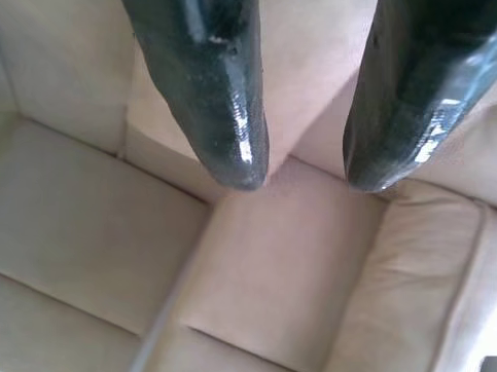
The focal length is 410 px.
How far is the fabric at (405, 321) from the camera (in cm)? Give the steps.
Physical size ≈ 26.8 cm
Endpoints: (350, 300), (483, 351)
Size in the image = √((483 - 350)² + (351 - 300)²) = 142 px
Distance = focal length · physical size / size in the image = 410 · 26.8 / 142 = 77.4 cm
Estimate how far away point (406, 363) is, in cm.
76.6
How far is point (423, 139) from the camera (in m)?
0.07
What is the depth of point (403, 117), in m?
0.07
